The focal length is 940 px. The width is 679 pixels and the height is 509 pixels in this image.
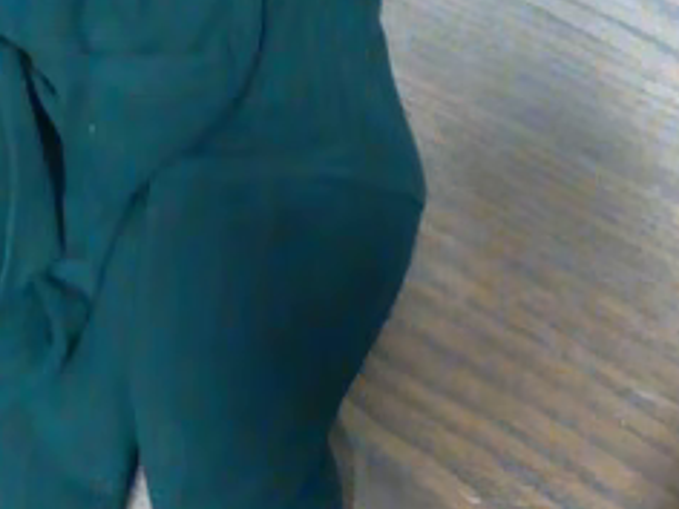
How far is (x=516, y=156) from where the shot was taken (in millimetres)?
353

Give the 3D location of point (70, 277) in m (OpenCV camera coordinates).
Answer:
(-0.088, 0.007, 0.297)

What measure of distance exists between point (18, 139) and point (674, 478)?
24.0cm

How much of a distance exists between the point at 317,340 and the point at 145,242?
0.07 meters

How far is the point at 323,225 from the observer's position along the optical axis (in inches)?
12.60

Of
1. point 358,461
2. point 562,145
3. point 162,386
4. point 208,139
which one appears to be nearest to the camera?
point 162,386

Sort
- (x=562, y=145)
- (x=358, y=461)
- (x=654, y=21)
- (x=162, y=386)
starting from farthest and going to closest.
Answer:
(x=654, y=21) > (x=562, y=145) > (x=358, y=461) > (x=162, y=386)

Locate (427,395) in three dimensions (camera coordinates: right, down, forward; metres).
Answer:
(0.028, 0.047, 0.315)

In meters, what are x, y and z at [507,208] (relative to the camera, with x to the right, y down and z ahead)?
(0.059, -0.016, 0.344)

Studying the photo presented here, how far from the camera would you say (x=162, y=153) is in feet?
1.05

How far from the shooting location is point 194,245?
307 millimetres

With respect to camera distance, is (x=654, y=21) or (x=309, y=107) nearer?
(x=309, y=107)

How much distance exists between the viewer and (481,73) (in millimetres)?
365

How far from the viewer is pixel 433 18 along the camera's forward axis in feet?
1.22

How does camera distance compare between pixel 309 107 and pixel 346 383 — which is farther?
pixel 309 107

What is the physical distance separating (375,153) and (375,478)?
0.11 m

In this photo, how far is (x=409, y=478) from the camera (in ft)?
1.00

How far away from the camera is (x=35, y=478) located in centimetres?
27.6

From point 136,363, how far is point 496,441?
4.73 inches

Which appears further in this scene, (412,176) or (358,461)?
(412,176)

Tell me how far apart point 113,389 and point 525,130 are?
179 mm

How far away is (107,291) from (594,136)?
187 millimetres

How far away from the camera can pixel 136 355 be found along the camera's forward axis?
28.8cm
